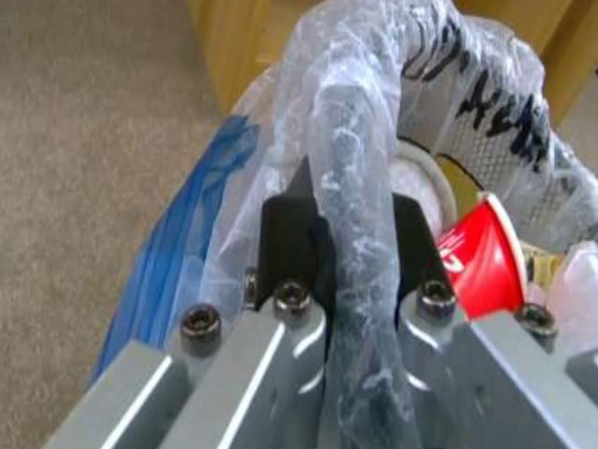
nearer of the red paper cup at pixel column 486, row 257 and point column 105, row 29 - the red paper cup at pixel column 486, row 257
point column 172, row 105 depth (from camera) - 24.6in
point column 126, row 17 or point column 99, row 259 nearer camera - point column 99, row 259
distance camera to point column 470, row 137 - 7.8in
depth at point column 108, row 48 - 25.4in
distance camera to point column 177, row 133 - 23.5in
